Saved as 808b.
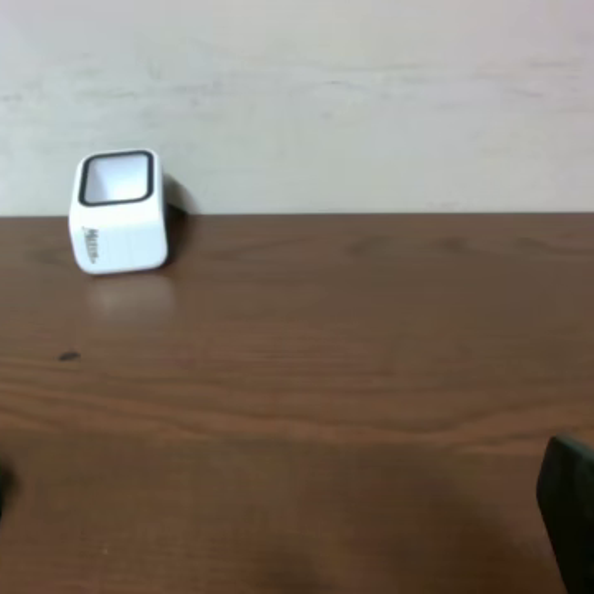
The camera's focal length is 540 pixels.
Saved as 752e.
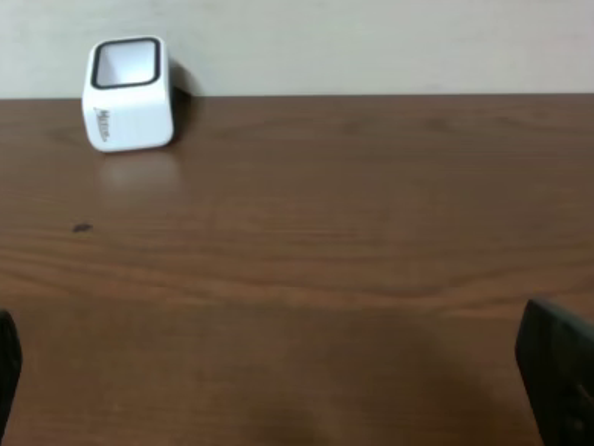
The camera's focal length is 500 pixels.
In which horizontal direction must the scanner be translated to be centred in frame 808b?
Right.

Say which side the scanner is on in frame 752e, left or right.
Left.

